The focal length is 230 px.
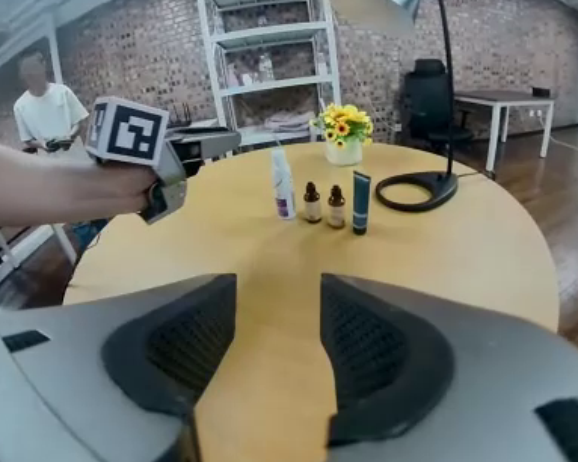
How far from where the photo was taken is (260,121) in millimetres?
2223

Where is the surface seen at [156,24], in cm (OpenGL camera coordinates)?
(-144.4, 205.5, -152.0)

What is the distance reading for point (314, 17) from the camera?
1.58 m

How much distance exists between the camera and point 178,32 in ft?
5.26

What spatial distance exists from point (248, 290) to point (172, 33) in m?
2.68

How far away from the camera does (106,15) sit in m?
1.35

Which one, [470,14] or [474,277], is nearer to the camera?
[474,277]

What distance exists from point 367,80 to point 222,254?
2472 millimetres

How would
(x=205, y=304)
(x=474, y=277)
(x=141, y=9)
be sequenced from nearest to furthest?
(x=205, y=304)
(x=474, y=277)
(x=141, y=9)

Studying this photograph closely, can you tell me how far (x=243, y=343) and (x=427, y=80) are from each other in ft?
8.50

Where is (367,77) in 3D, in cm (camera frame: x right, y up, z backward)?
(87.4, 159.0, -198.8)

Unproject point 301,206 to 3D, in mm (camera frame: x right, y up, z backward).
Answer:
(27, 55, -510)

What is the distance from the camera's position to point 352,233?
411 millimetres

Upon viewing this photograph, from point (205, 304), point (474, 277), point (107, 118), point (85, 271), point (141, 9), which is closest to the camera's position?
point (205, 304)

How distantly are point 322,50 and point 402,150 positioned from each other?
6.105 feet

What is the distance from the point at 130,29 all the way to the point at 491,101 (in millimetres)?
3914

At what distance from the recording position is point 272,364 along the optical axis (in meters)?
0.25

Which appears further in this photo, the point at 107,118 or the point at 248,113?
the point at 248,113

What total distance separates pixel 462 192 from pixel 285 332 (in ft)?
1.54

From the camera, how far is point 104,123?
171 millimetres

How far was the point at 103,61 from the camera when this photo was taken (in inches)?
65.60

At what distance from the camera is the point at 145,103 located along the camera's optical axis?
79.54 inches

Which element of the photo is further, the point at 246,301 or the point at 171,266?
the point at 171,266
